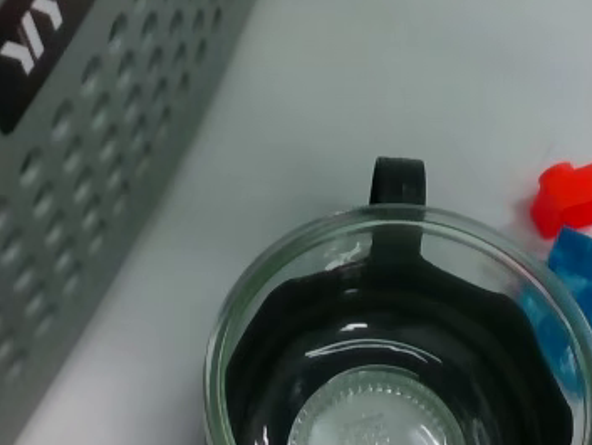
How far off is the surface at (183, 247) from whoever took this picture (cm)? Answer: Approximately 25.0 cm.
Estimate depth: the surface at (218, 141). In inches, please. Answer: Approximately 10.4 in.
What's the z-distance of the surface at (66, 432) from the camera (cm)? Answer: Approximately 22.7 cm.
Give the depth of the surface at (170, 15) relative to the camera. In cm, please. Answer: Approximately 20.6 cm.
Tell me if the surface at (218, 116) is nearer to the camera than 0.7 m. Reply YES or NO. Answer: YES.
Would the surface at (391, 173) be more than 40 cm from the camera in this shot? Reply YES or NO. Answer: NO.
